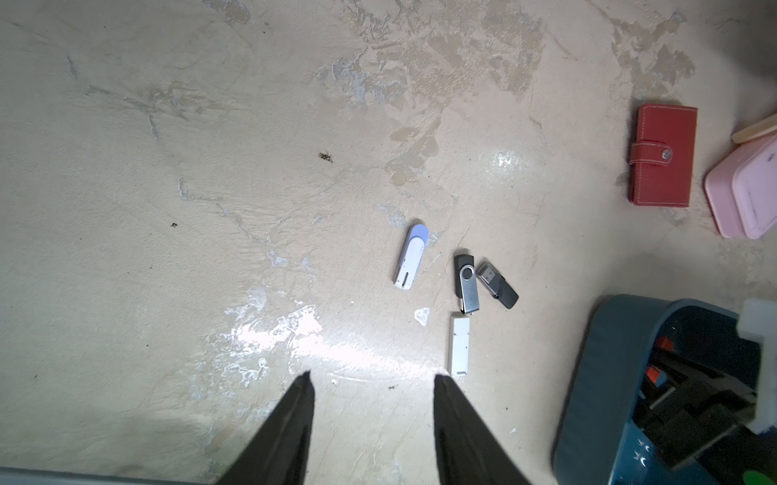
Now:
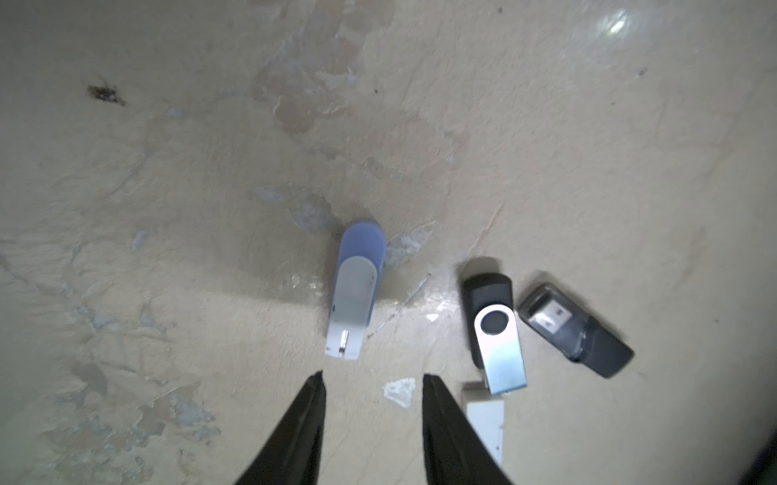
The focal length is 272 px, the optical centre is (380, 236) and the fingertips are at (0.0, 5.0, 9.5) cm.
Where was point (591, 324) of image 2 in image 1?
[502, 280]
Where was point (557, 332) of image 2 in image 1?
[489, 282]
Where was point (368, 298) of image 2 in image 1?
[418, 259]
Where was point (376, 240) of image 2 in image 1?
[425, 232]
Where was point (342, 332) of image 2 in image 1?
[404, 274]
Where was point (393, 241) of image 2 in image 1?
[428, 235]
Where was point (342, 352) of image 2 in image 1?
[402, 285]
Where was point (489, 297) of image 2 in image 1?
[465, 262]
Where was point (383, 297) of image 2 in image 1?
[421, 262]
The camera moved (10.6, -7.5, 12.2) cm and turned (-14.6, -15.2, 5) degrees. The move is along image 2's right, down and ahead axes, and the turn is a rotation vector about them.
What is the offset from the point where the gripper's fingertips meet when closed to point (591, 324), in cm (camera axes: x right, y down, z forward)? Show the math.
Match in image 1: (502, 280)
Lens distortion: small
With the camera's turn undone = (502, 280) rotated by (14.6, 15.2, -5) degrees = (603, 195)
Disparity in y = 195 - 324 = -129 px
Pixels from centre = 195 - 236 = -41 px
Depth = (focal length * move down - pixels from centre * move ahead) / disparity = (272 * (-7.5) - (-41) * 12.2) / (-129) = (-2040 - (-500.2)) / (-129) = -1539.8 / (-129) = 11.9 cm
Right of the camera ≈ 9.2 cm
Down from the camera ≈ 3.6 cm
Offset = (right, down, depth) - fingertips = (9.2, 3.6, 11.9) - (0.0, 5.0, 9.5) = (9.2, -1.4, 2.4) cm
Would closing now pinch that exact spot? no
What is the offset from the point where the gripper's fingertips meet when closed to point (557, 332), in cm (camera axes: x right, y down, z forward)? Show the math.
Match in image 1: (489, 282)
Lens distortion: small
With the camera's turn undone = (489, 282) rotated by (14.6, 15.2, -5) degrees = (585, 199)
Disparity in y = 199 - 332 = -133 px
Pixels from centre = 199 - 236 = -37 px
Depth = (focal length * move down - pixels from centre * move ahead) / disparity = (272 * (-7.5) - (-37) * 12.2) / (-133) = (-2040 - (-451.4)) / (-133) = -1588.6 / (-133) = 11.9 cm
Right of the camera ≈ 7.7 cm
Down from the camera ≈ 4.0 cm
Offset = (right, down, depth) - fingertips = (7.7, 4.0, 11.9) - (0.0, 5.0, 9.5) = (7.7, -1.0, 2.4) cm
Would closing now pinch that exact spot? no
